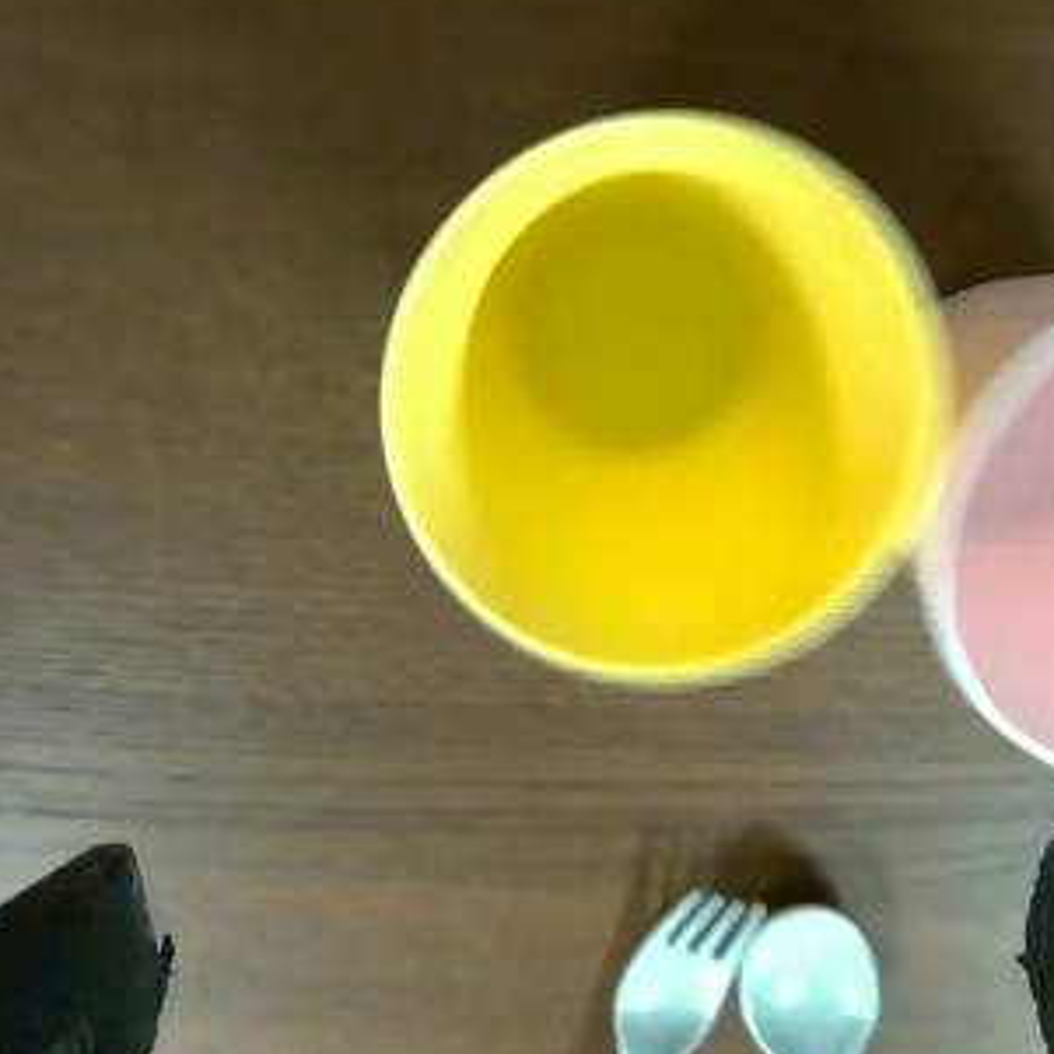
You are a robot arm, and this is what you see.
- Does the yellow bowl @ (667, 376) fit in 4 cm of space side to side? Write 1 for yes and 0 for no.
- 0
